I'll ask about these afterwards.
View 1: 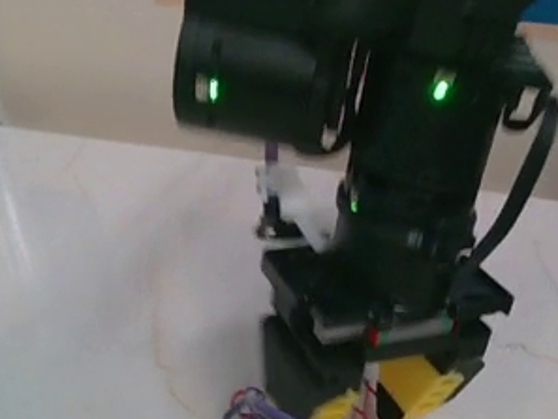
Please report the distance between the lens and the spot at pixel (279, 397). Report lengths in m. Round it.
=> 0.34 m
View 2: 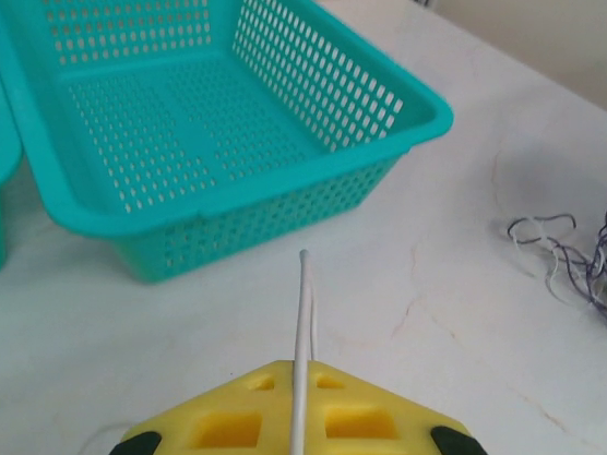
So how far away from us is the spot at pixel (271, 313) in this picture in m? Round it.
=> 0.29 m
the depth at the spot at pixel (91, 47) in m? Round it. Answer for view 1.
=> 0.78 m
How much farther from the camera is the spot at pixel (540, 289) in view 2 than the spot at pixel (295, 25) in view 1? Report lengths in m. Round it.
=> 0.08 m
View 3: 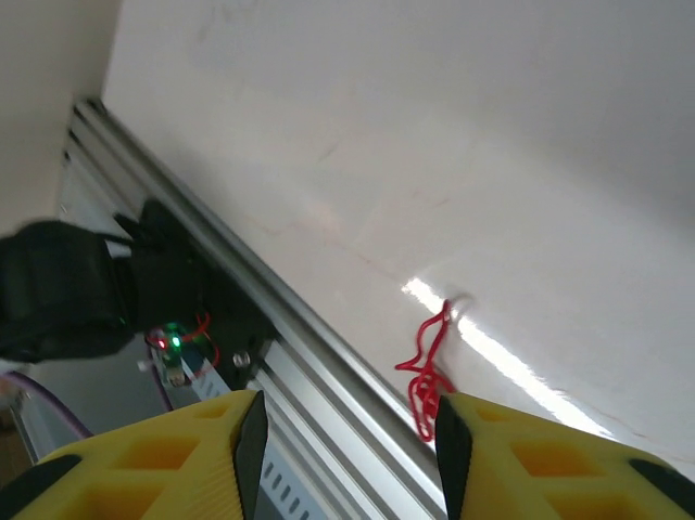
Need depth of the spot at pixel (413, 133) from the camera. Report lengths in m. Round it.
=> 0.24 m
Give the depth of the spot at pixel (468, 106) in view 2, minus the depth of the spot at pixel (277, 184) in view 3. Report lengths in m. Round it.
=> 0.22 m
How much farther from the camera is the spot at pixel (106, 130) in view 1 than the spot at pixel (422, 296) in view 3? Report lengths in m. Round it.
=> 0.58 m
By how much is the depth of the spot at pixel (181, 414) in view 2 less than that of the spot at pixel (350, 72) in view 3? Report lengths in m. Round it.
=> 0.19 m
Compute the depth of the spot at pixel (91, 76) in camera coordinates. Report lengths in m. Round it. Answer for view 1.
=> 0.80 m
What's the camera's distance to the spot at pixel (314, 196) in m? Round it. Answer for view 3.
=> 0.28 m
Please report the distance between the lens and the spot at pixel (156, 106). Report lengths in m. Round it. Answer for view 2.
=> 0.42 m
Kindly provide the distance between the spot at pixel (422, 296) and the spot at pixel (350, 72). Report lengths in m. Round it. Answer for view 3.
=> 0.14 m
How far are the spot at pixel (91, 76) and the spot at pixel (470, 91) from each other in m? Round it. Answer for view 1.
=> 0.60 m
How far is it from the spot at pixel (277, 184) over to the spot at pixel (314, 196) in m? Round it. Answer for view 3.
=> 0.04 m
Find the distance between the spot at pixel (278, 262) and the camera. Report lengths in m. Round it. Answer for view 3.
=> 0.31 m
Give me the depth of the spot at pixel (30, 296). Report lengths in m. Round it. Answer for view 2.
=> 0.27 m
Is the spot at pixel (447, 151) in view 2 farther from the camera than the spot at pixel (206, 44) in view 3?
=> yes
